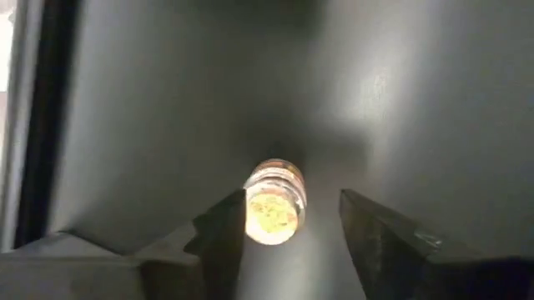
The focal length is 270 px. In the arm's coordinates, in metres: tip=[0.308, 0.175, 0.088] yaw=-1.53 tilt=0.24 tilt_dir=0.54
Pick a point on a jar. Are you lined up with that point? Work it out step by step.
Jar: pixel (273, 187)
Spot straight below the gripper: (297, 165)
Gap right in the image ≈ -0.013 m
Gap up in the image ≈ -0.005 m
Image right, in the arm's axes = (cos(yaw), sin(yaw)) = (cos(-1.53), sin(-1.53)) = (0.041, -0.999)
Image up, in the arm's axes = (-sin(yaw), cos(yaw)) = (0.999, 0.041)
Move = gap right * image right + gap up * image up = -0.013 * (0.041, -0.999) + (-0.005) * (0.999, 0.041) = (-0.006, 0.013) m
New position = tip + move = (0.308, 0.175) + (-0.006, 0.013) = (0.302, 0.188) m
Distance to move = sqrt((-0.006)^2 + 0.013^2) = 0.014 m
Lined up (within 0.02 m)? 0.014 < 0.02, so yes
